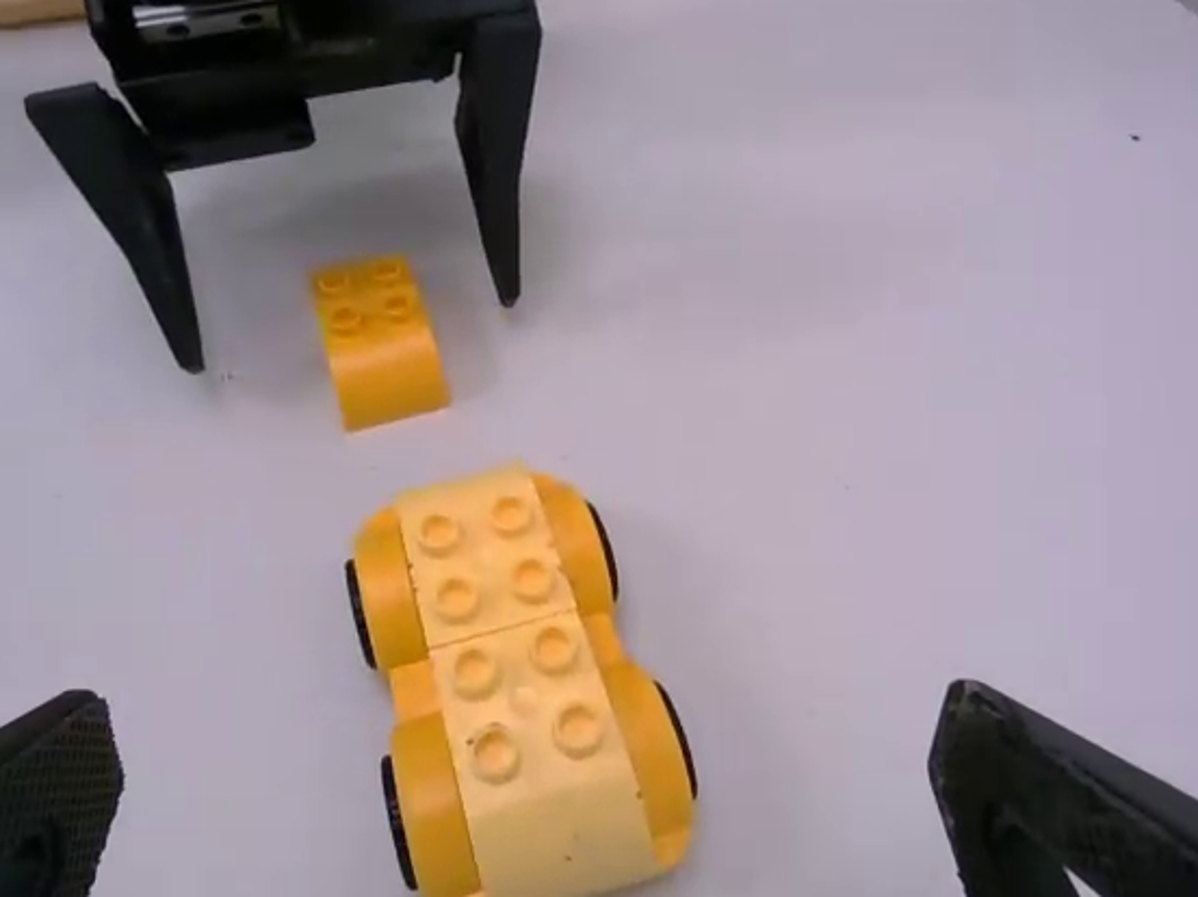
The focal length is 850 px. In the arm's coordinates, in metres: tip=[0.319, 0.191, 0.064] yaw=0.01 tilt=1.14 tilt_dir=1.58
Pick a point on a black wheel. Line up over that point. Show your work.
Black wheel: at (386, 770)
Going straight down, the gripper lands at: (527, 873)
Gap right in the picture ≈ -0.028 m
Gap up in the picture ≈ 0.020 m
Picture right, in the arm's axes = (cos(yaw), sin(yaw)) = (cos(0.01), sin(0.01)) = (1.000, 0.010)
Picture up, in the arm's axes = (-sin(yaw), cos(yaw)) = (-0.010, 1.000)
Move = gap right * picture right + gap up * picture up = -0.028 * (1.000, 0.010) + 0.020 * (-0.010, 1.000) = (-0.028, 0.020) m
New position = tip + move = (0.319, 0.191) + (-0.028, 0.020) = (0.291, 0.211) m
Distance to move = sqrt((-0.028)^2 + 0.020^2) = 0.034 m
Lined up before moving (within 0.02 m)? 0.034 >= 0.02, so no
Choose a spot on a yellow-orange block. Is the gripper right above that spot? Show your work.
Yellow-orange block: at (375, 328)
Going straight down, the gripper lands at: (527, 873)
Gap right in the picture ≈ -0.043 m
Gap up in the picture ≈ 0.146 m
Picture right, in the arm's axes = (cos(yaw), sin(yaw)) = (cos(0.01), sin(0.01)) = (1.000, 0.010)
Picture up, in the arm's axes = (-sin(yaw), cos(yaw)) = (-0.010, 1.000)
Move = gap right * picture right + gap up * picture up = -0.043 * (1.000, 0.010) + 0.146 * (-0.010, 1.000) = (-0.044, 0.146) m
New position = tip + move = (0.319, 0.191) + (-0.044, 0.146) = (0.275, 0.337) m
Distance to move = sqrt((-0.044)^2 + 0.146^2) = 0.152 m
Lined up (within 0.02 m)? 0.152 >= 0.02, so no
